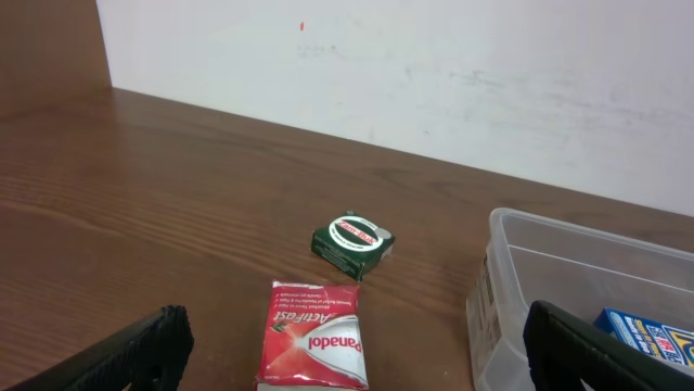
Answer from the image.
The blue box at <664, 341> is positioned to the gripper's right.
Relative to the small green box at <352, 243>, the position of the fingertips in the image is lower.
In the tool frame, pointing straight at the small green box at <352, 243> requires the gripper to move down.
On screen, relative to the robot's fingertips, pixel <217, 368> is lower.
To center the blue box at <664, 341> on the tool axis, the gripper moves 26 centimeters right and 16 centimeters down.
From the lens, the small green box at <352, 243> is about 34 centimeters away.
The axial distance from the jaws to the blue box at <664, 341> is 14 centimeters.
